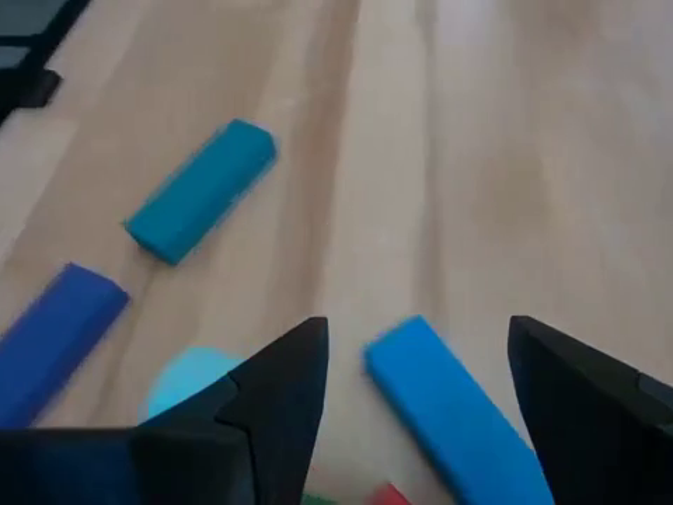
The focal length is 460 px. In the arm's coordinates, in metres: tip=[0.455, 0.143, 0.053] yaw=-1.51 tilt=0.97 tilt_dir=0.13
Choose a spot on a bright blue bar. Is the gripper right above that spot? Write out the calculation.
Bright blue bar: pixel (450, 407)
Spot straight below the gripper: (421, 386)
Offset right in the image ≈ 0.009 m
Offset up in the image ≈ -0.007 m
Image right, in the arm's axes = (cos(yaw), sin(yaw)) = (cos(-1.51), sin(-1.51)) = (0.061, -0.998)
Image up, in the arm's axes = (-sin(yaw), cos(yaw)) = (0.998, 0.061)
Move = offset right · image right + offset up · image up = 0.009 · (0.061, -0.998) + (-0.007) · (0.998, 0.061) = (-0.006, -0.009) m
New position = tip + move = (0.455, 0.143) + (-0.006, -0.009) = (0.449, 0.134) m
Distance to move = √((-0.006)² + (-0.009)²) = 0.011 m
Lined up (within 0.02 m)? 0.011 < 0.02, so yes
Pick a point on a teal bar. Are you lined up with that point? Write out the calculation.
Teal bar: pixel (198, 190)
Spot straight below the gripper: (421, 386)
Offset right in the image ≈ -0.089 m
Offset up in the image ≈ 0.084 m
Image right, in the arm's axes = (cos(yaw), sin(yaw)) = (cos(-1.51), sin(-1.51)) = (0.061, -0.998)
Image up, in the arm's axes = (-sin(yaw), cos(yaw)) = (0.998, 0.061)
Move = offset right · image right + offset up · image up = -0.089 · (0.061, -0.998) + 0.084 · (0.998, 0.061) = (0.078, 0.094) m
New position = tip + move = (0.455, 0.143) + (0.078, 0.094) = (0.533, 0.237) m
Distance to move = √(0.078² + 0.094²) = 0.122 m
Lined up (within 0.02 m)? 0.122 ≥ 0.02, so no
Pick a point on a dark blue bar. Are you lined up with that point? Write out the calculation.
Dark blue bar: pixel (44, 344)
Spot straight below the gripper: (421, 386)
Offset right in the image ≈ -0.130 m
Offset up in the image ≈ 0.017 m
Image right, in the arm's axes = (cos(yaw), sin(yaw)) = (cos(-1.51), sin(-1.51)) = (0.061, -0.998)
Image up, in the arm's axes = (-sin(yaw), cos(yaw)) = (0.998, 0.061)
Move = offset right · image right + offset up · image up = -0.130 · (0.061, -0.998) + 0.017 · (0.998, 0.061) = (0.009, 0.131) m
New position = tip + move = (0.455, 0.143) + (0.009, 0.131) = (0.464, 0.274) m
Distance to move = √(0.009² + 0.131²) = 0.131 m
Lined up (within 0.02 m)? 0.131 ≥ 0.02, so no
